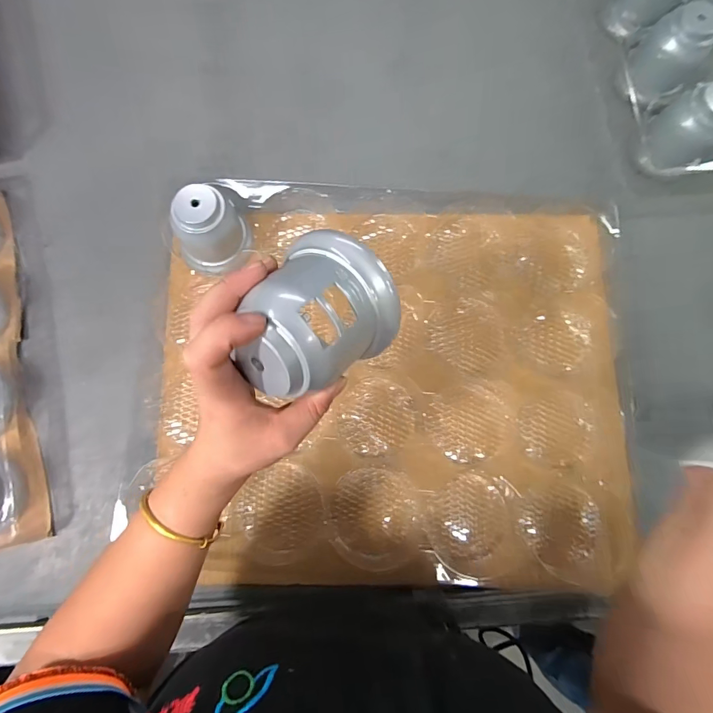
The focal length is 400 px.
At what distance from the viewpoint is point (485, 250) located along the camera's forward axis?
0.537 meters

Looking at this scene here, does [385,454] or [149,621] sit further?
[385,454]

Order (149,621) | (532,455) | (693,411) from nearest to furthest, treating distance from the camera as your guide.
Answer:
1. (149,621)
2. (532,455)
3. (693,411)

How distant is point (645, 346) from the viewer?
54.5cm

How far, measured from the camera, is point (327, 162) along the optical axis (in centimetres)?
60.1

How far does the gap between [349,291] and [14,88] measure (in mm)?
646

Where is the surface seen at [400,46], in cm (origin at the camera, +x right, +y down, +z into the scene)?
(6.4, -46.1, 63.6)

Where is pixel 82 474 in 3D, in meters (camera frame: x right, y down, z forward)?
(-0.325, 0.140, 0.449)

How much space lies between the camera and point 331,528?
1.474ft

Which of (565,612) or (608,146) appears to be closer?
(565,612)

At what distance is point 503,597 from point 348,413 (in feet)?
0.893

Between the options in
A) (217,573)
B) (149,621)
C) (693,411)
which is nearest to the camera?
(149,621)

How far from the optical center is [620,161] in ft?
1.917

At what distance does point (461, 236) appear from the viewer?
1.773 feet

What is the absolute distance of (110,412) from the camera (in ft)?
1.535

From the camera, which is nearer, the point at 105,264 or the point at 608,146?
the point at 105,264

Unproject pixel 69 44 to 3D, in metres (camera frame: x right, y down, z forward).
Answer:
(-0.409, -0.440, 0.570)

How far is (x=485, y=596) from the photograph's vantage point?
457mm

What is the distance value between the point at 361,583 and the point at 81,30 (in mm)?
834

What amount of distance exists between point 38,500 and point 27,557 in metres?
0.065

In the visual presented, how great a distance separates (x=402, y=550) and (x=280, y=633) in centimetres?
26.0

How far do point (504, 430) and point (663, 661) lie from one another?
23.7 cm

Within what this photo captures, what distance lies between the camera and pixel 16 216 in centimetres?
51.4
